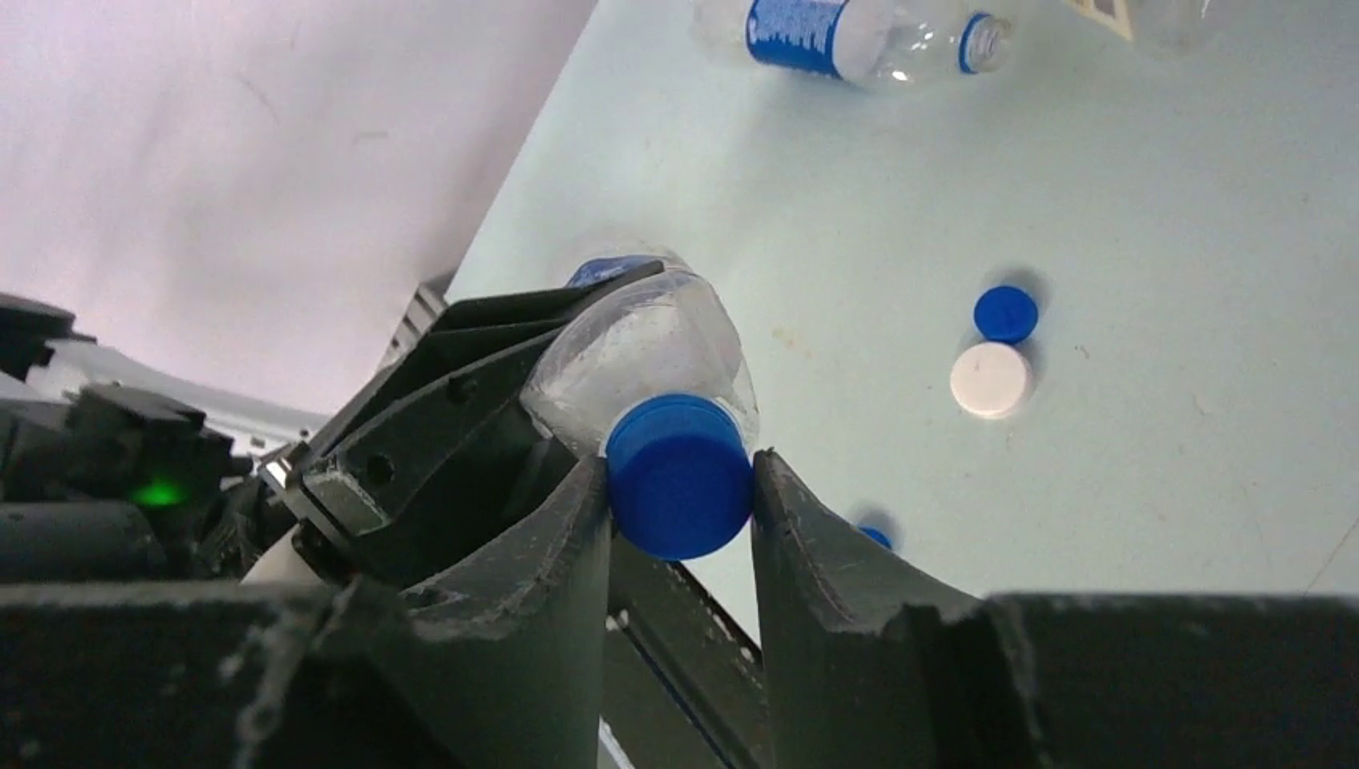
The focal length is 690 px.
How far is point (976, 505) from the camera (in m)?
0.359
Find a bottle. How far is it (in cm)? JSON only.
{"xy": [880, 44], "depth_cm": 40.7}
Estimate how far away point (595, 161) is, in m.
0.614
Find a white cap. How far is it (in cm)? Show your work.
Position in the image: (992, 375)
Edges: (962, 408), (1018, 352)
Size in pixels = √((1018 - 962)² + (408 - 352)²) = 79 px
Actual size ≈ 3.9 cm
Depth = focal length · actual size / size in pixels = 690 · 3.9 / 79 = 34.1 cm
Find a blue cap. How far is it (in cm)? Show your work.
Position in the image: (681, 476)
Edges: (679, 394), (679, 559)
Size in pixels = 559 - 394 = 165 px
Actual size ≈ 3.3 cm
Depth = focal length · actual size / size in pixels = 690 · 3.3 / 165 = 13.8 cm
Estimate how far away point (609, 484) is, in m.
0.133
